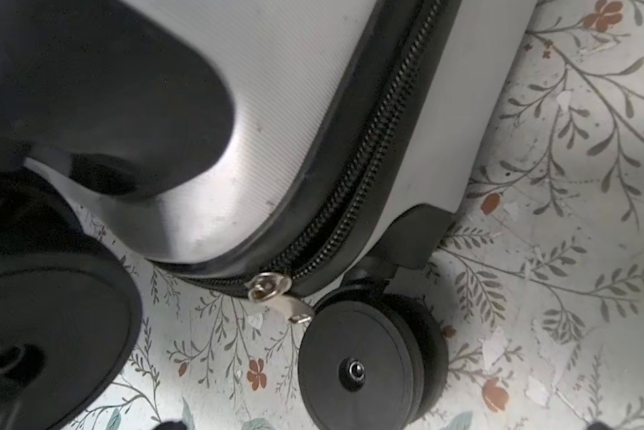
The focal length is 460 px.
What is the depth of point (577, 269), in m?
0.191
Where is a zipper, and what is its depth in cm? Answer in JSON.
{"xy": [290, 267], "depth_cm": 13.9}
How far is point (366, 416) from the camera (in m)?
0.189
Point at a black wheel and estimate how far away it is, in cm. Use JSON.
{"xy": [372, 355], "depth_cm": 18.9}
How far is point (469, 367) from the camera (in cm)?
20.8
